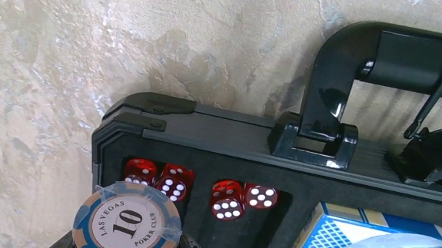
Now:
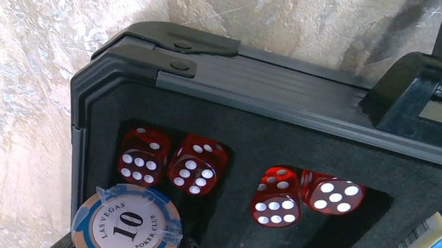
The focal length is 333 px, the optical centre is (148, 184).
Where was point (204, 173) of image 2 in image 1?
[178, 187]
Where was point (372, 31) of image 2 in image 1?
[279, 91]
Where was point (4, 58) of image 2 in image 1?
[39, 115]
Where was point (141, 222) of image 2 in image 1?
[140, 219]
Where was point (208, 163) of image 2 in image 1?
[180, 181]
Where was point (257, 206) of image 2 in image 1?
[214, 206]
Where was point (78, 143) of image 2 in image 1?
[97, 173]
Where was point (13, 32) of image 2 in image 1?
[45, 98]
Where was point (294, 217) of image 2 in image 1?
[239, 212]
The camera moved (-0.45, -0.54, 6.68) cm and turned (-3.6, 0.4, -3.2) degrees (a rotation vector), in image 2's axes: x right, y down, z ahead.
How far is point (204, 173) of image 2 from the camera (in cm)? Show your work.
Match in image 1: (178, 187)
Lens distortion: small
Without the rotation = (178, 187) rotated by (3.6, -0.4, 3.2) degrees = (176, 168)
Disparity in x = 176 − 204 = -28 px
Pixels from centre = 176 − 148 = 28 px
Depth = (focal length × move right − pixels from centre × move ahead) ÷ disparity = (333 × (-0.45) − 28 × 6.68) ÷ (-28) = (-149.85 − 187.04) ÷ (-28) = -336.89 ÷ (-28) = 12.0 cm
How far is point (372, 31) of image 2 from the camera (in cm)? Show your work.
Match in image 1: (279, 91)
Lens distortion: small
Without the rotation = (279, 91) rotated by (3.6, -0.4, 3.2) degrees = (284, 76)
Disparity in x = 284 − 372 = -88 px
Pixels from centre = 284 − 148 = 136 px
Depth = (focal length × move right − pixels from centre × move ahead) ÷ disparity = (333 × (-0.45) − 136 × 6.68) ÷ (-88) = (-149.85 − 908.48) ÷ (-88) = -1058.33 ÷ (-88) = 12.0 cm
